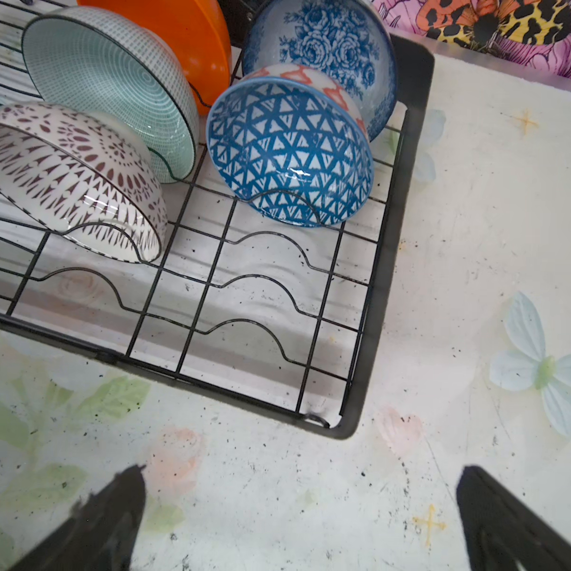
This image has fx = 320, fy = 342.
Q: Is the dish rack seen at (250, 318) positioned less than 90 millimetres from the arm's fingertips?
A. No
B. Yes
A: A. No
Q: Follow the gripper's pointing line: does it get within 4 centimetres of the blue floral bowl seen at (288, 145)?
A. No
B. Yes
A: A. No
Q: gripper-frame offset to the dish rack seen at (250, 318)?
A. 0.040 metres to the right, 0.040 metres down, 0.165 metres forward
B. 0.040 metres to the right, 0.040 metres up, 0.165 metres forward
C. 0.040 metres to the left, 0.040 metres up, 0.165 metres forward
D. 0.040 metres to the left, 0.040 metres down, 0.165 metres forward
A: D. 0.040 metres to the left, 0.040 metres down, 0.165 metres forward
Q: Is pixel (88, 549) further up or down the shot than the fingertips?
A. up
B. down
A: B. down
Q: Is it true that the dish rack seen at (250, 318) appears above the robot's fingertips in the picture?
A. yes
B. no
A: A. yes
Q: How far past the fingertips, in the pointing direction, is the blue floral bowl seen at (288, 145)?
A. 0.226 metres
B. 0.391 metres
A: A. 0.226 metres
